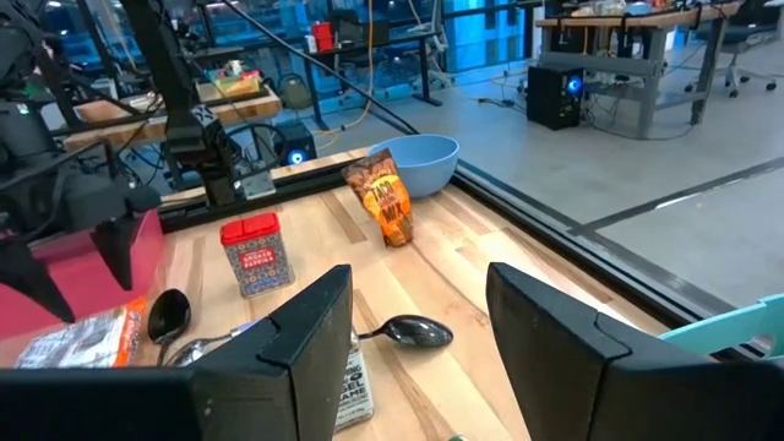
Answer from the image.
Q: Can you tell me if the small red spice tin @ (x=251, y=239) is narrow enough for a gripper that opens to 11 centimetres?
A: yes
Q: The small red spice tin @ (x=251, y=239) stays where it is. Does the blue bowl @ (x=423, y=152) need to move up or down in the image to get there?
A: down
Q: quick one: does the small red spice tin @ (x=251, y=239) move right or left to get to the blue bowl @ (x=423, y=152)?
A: right
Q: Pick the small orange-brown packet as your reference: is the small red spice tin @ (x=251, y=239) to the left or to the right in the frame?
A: left
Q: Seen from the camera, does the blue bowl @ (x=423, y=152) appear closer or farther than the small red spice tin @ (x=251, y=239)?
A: farther
